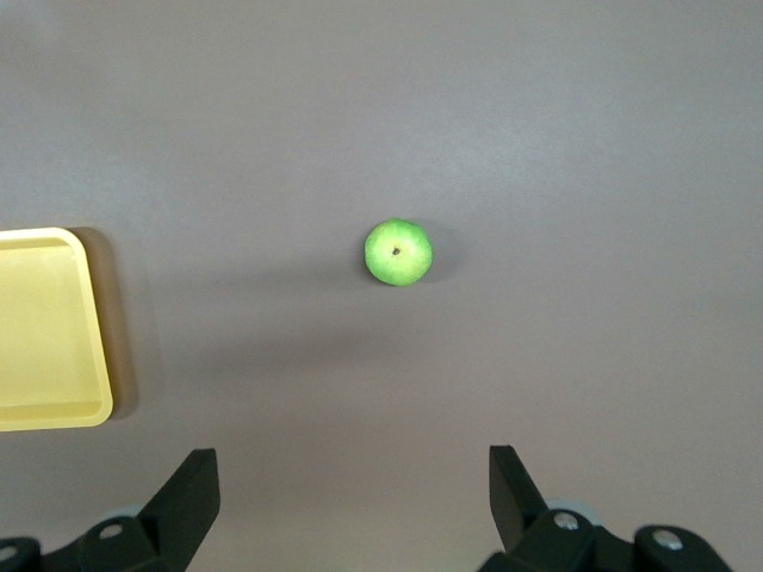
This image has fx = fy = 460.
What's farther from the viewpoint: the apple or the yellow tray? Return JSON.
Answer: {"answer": "yellow tray"}
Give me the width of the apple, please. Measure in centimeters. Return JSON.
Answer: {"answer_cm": 7.4}
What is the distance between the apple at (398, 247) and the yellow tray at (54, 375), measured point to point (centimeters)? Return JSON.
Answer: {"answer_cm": 50.7}
